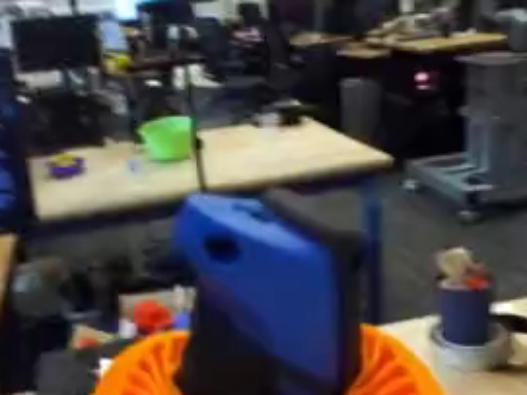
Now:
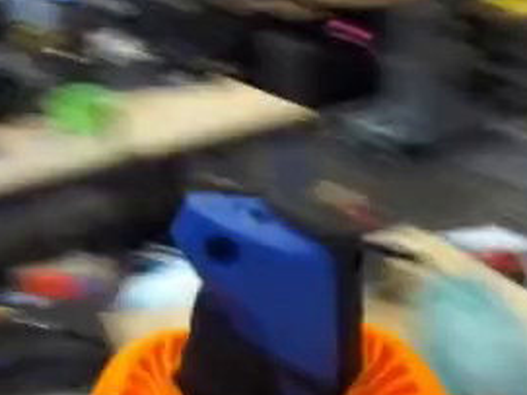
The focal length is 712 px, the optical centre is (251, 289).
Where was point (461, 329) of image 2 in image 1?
out of view
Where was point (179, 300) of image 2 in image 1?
hidden
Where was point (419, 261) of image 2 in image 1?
out of view
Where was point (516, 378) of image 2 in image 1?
out of view
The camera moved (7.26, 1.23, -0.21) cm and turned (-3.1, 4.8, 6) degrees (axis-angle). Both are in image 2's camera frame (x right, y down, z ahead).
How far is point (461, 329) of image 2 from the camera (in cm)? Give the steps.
In image 1: out of view, so can't triangulate
Depth by eye ≈ 69.1 cm
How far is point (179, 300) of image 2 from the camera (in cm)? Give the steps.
In image 1: hidden, so can't triangulate
Depth by eye ≈ 99.2 cm
